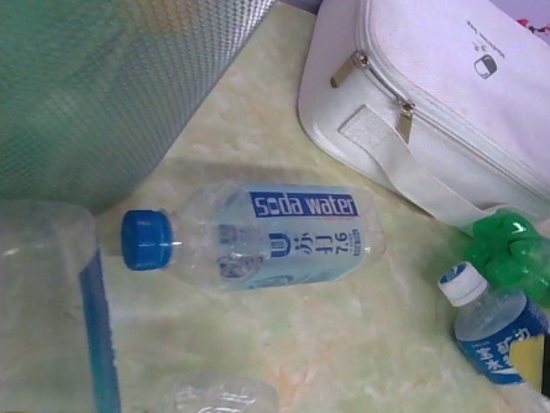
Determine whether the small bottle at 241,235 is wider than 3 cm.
Yes
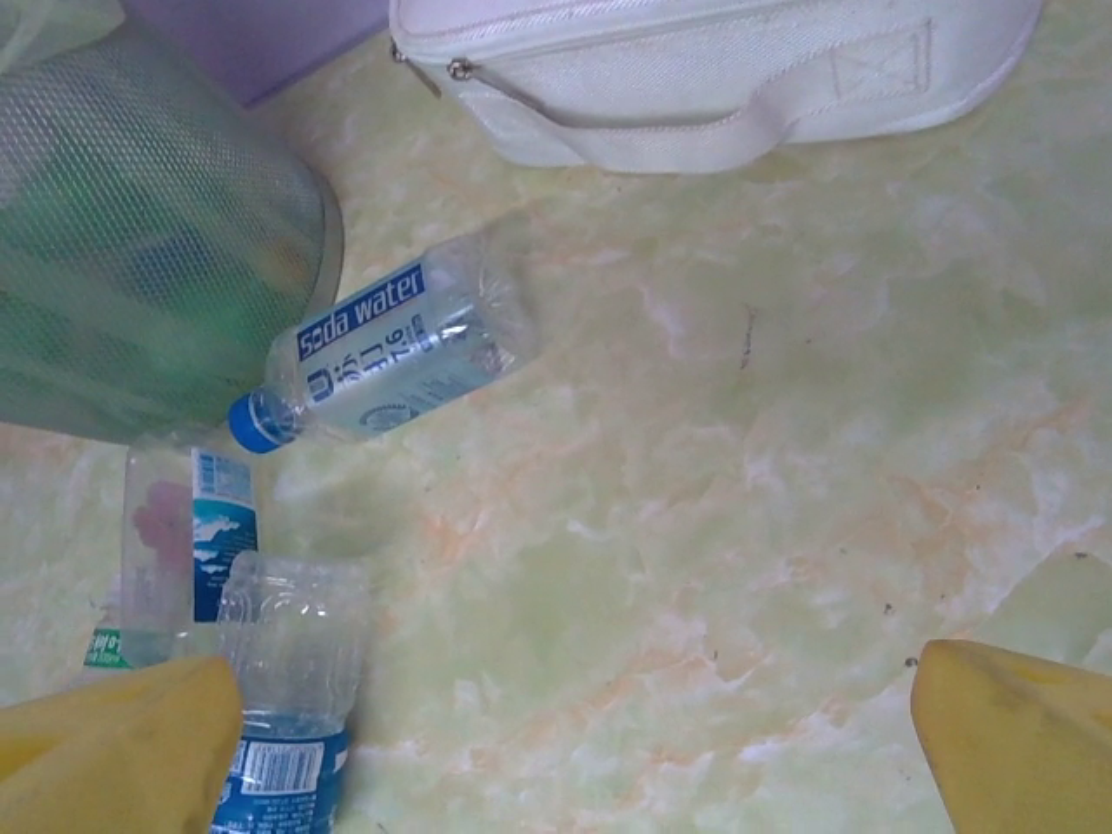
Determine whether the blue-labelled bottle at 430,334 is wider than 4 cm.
Yes
